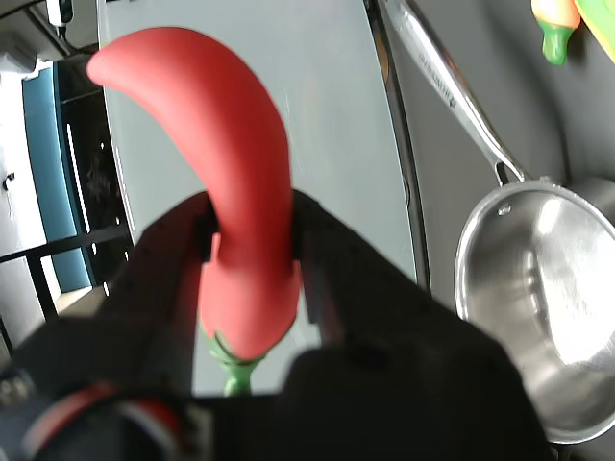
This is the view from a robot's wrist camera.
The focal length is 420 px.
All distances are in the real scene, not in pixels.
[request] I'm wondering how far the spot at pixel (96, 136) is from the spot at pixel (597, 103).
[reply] 3292 millimetres
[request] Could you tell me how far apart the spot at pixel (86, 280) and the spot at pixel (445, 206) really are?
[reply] 3360 millimetres
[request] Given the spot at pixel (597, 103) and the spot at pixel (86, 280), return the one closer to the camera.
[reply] the spot at pixel (597, 103)
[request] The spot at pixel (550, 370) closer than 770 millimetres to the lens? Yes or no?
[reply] yes
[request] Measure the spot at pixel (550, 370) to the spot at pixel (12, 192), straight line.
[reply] 3642 millimetres
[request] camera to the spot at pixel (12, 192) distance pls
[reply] 2766 millimetres
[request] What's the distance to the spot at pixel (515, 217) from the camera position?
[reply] 323 millimetres
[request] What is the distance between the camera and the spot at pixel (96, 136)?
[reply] 2895 millimetres
